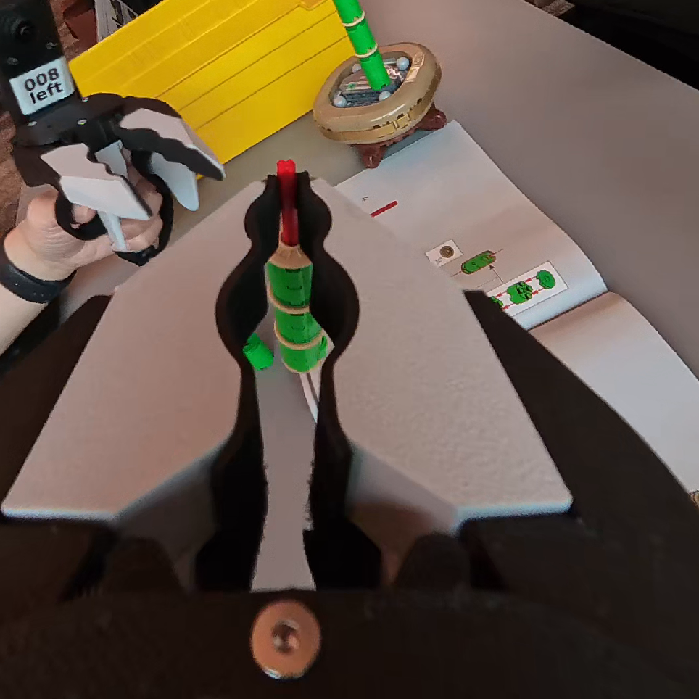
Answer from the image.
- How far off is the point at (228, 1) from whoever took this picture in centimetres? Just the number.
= 58.3
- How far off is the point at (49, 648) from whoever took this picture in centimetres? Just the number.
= 5.4
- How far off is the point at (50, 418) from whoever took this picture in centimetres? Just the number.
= 7.5
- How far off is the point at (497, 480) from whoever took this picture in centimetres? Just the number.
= 7.4
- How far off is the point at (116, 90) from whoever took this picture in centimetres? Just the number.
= 61.5
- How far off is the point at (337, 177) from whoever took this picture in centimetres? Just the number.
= 46.3
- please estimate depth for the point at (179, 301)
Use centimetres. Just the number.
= 9.2
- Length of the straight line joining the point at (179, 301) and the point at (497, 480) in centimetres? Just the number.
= 5.3
